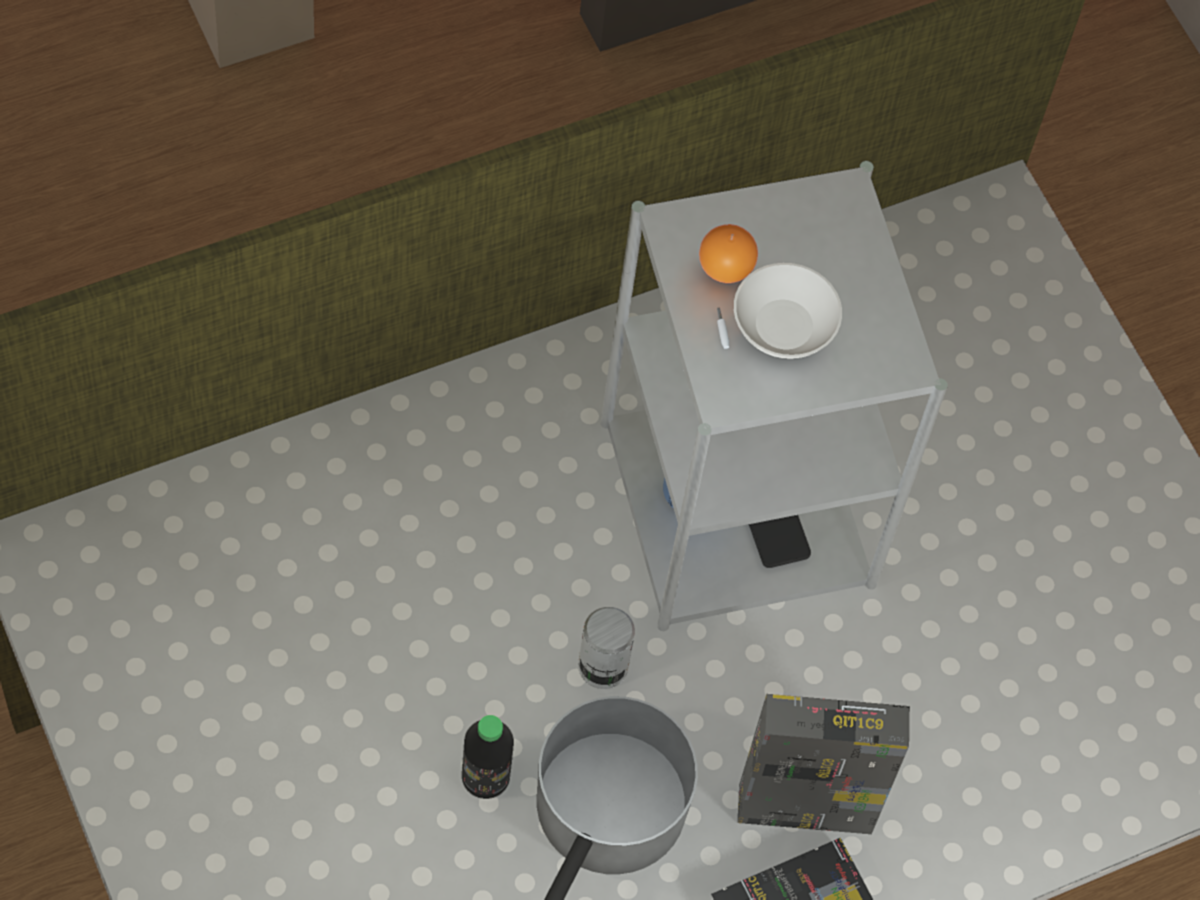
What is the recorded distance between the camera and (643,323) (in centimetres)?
382.3

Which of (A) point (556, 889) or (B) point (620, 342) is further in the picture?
(B) point (620, 342)

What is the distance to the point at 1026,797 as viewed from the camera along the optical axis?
3.862 m

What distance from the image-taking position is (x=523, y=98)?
5156 millimetres

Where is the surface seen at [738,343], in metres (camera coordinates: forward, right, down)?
(3.508, 0.164, -0.126)

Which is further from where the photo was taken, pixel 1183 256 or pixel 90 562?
pixel 1183 256

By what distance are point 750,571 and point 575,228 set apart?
1.682 feet

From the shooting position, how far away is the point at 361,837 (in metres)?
3.774

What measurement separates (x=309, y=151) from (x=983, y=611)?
5.434 feet

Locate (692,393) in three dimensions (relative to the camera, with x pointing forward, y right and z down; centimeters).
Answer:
(348.2, 10.8, -6.6)

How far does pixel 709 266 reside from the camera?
3.507 metres

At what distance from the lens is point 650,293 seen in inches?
164.47

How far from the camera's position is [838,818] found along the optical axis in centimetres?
378.0

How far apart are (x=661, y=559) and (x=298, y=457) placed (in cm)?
51.1

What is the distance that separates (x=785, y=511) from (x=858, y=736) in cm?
31.8

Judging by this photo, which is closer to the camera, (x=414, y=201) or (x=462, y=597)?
(x=414, y=201)

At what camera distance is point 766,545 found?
3.977m

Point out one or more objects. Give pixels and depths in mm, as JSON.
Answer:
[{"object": "can", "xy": [606, 647], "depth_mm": 3787}, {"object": "plug", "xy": [723, 330], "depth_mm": 3504}]
